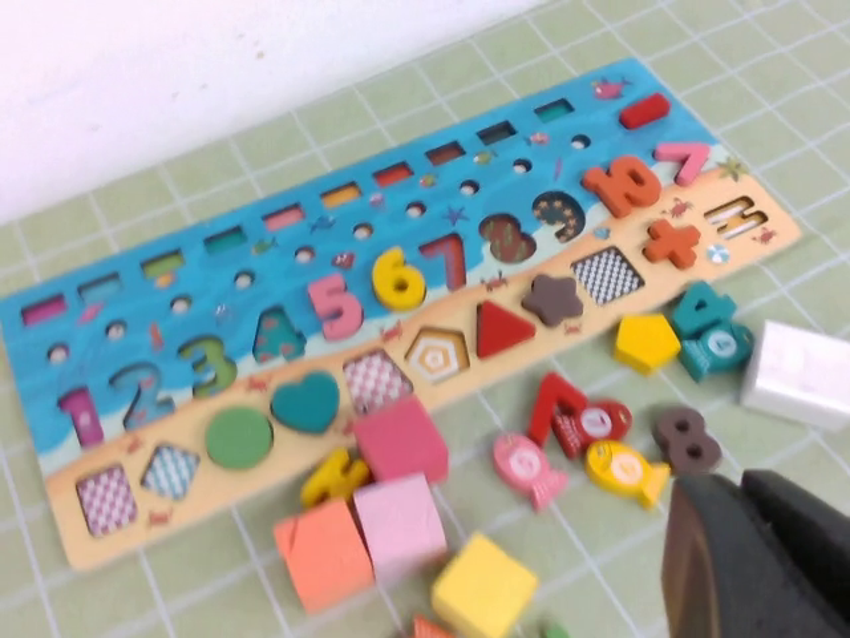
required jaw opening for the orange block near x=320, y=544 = 35mm
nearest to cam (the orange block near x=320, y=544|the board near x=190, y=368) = The orange block
